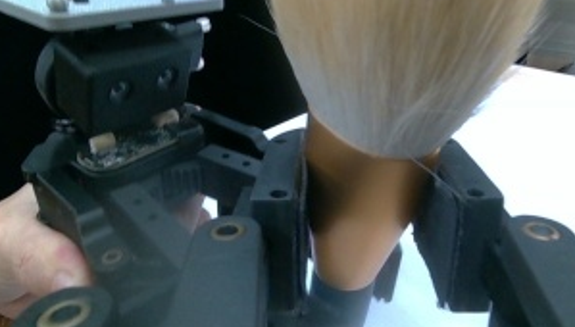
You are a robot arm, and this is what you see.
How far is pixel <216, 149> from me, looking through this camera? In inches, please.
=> 7 in
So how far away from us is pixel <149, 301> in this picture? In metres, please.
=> 0.06 m
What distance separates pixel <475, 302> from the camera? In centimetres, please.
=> 8 cm
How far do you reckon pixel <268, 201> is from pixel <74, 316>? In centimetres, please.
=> 3 cm
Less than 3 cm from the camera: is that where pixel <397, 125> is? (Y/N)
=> N
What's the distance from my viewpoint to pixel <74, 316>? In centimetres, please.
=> 6 cm
